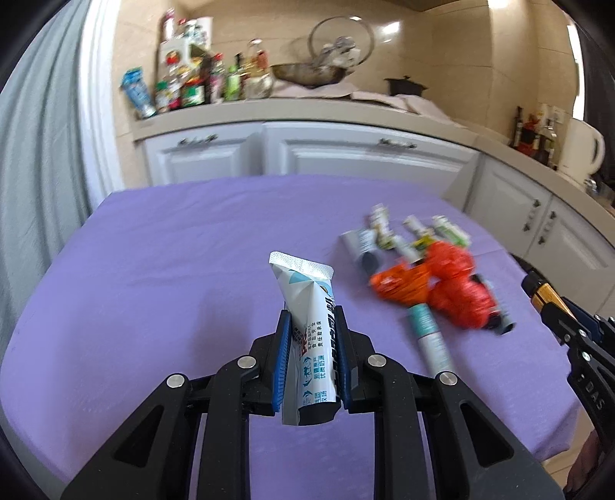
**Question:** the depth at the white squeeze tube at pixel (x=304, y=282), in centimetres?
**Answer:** 11.9

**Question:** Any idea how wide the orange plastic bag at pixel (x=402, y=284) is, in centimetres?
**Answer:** 3.7

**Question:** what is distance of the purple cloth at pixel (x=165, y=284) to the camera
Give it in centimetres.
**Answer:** 21.8

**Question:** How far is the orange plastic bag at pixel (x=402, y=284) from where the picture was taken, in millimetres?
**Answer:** 205

